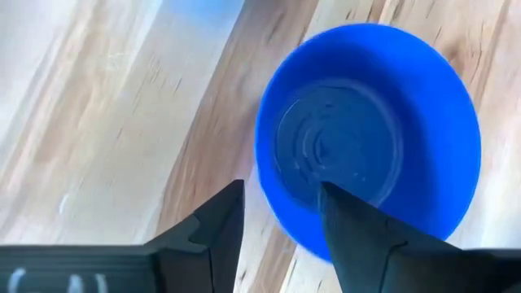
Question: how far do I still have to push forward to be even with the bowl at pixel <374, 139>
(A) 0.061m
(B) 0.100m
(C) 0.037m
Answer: A

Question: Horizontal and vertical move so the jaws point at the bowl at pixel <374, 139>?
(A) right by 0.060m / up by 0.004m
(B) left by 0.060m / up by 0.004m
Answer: A

